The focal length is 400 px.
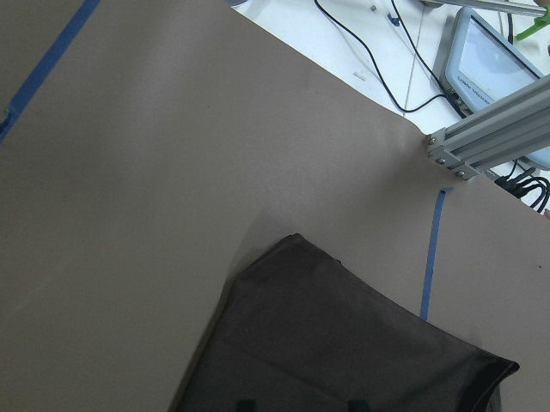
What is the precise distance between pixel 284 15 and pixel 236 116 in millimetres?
283

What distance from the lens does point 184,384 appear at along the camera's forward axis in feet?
0.945

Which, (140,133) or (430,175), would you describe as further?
(430,175)

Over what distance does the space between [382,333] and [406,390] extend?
0.056 meters

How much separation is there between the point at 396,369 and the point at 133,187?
285mm

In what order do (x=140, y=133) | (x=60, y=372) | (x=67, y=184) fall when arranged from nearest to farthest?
1. (x=60, y=372)
2. (x=67, y=184)
3. (x=140, y=133)

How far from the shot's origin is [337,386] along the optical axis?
339mm

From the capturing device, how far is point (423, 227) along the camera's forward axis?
43.8cm

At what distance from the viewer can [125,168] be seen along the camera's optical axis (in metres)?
0.310

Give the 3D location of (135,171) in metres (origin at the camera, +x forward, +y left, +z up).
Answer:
(0.312, 0.109, 0.029)

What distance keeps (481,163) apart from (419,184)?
0.074 metres

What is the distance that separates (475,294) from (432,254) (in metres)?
0.073

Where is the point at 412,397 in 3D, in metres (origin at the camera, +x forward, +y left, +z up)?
(0.372, -0.127, -0.177)

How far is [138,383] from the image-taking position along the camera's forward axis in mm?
275

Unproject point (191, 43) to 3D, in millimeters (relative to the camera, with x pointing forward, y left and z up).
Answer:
(366, 77, 151)

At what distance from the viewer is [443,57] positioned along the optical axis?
2.366ft

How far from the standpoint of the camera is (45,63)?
30.3cm

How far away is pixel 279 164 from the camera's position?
37.6 cm

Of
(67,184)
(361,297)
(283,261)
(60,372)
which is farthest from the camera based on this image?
(361,297)

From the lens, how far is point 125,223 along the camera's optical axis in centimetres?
29.9

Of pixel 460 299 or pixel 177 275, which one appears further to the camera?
pixel 460 299

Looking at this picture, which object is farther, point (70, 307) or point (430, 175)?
point (430, 175)

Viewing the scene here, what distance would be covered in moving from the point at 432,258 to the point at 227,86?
28.0 centimetres
